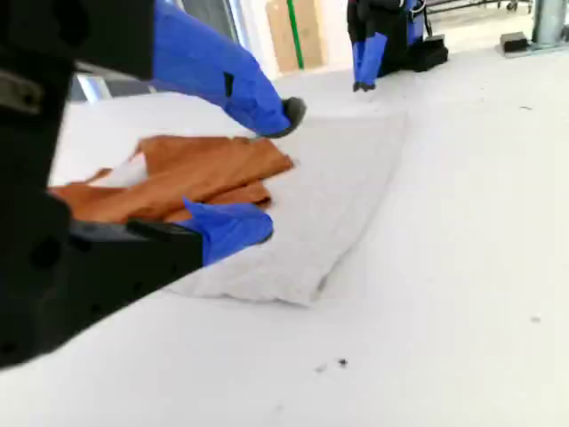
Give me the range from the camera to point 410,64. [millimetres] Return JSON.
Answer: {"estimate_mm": 600}
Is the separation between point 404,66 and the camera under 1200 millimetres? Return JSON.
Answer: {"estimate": true}
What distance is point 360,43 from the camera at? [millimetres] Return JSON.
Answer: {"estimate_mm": 547}
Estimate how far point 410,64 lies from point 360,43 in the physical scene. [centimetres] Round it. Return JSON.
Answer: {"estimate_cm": 10}
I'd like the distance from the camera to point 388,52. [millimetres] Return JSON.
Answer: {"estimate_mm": 594}
